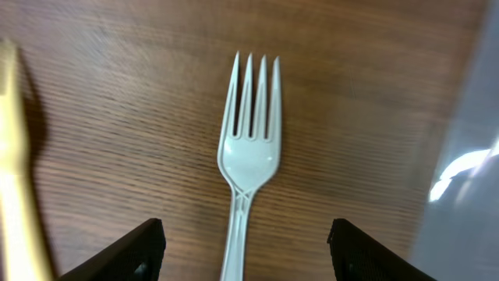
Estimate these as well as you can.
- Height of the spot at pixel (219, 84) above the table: 0.00 m
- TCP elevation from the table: 0.03 m
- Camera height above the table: 0.12 m
